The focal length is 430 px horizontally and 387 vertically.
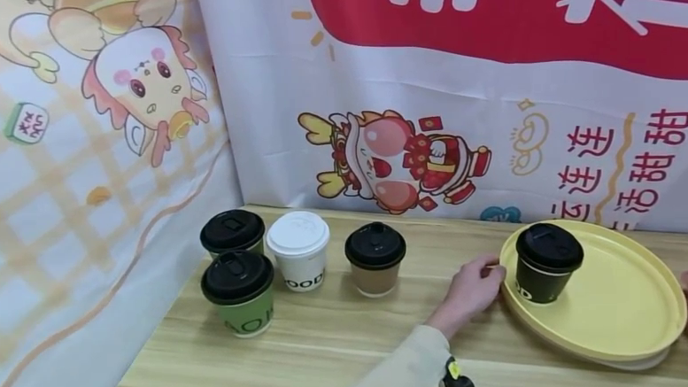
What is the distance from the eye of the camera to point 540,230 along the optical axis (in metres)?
0.580

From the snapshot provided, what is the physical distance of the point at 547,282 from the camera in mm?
591

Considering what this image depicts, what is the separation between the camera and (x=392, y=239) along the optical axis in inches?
24.98

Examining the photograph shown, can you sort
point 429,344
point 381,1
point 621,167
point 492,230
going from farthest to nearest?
point 492,230 > point 621,167 > point 381,1 > point 429,344

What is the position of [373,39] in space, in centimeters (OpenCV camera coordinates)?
(4.3, -25.3, 60.5)

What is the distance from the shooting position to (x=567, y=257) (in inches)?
21.36

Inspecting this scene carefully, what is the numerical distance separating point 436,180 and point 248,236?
342 millimetres

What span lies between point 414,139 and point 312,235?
0.817 ft

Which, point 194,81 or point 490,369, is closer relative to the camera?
point 490,369

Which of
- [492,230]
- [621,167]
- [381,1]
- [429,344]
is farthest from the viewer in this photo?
[492,230]

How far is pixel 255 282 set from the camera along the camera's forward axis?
58.7 centimetres

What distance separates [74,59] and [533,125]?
0.627 m

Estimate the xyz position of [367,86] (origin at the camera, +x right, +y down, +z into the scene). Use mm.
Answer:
(37, -193, 675)

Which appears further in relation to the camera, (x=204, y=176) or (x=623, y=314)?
(x=204, y=176)

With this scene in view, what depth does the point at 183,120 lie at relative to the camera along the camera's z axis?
647 mm

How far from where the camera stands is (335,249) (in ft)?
2.531

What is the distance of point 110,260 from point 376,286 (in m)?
0.358

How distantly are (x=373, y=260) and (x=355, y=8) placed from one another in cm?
40.3

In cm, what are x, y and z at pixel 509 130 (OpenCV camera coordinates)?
(27.5, -11.5, 67.3)

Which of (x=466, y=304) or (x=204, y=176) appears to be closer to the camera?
(x=466, y=304)

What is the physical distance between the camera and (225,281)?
58.3 cm

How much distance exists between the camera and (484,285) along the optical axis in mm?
586

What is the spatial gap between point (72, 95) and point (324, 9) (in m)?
0.339
